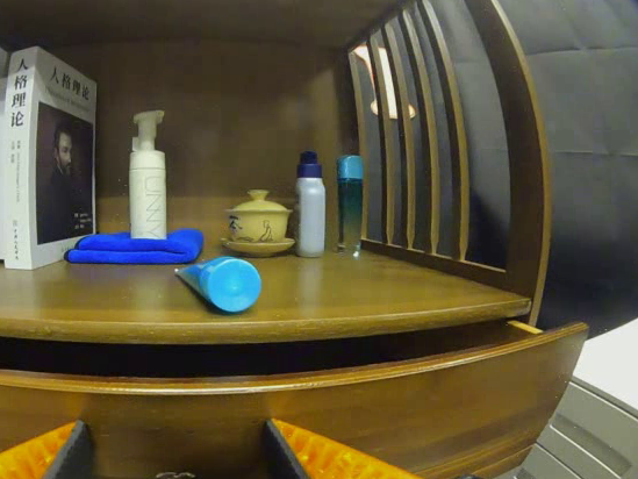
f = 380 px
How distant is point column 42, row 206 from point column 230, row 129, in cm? 30.7
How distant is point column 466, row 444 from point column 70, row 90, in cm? 53.4
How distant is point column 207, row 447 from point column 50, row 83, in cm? 41.2
